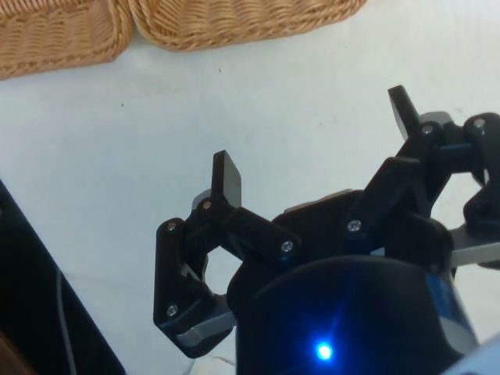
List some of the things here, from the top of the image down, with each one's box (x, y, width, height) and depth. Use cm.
brown wicker basket: [0, 0, 133, 79], 42.8 cm
brown wicker basket: [129, 0, 237, 51], 39.9 cm

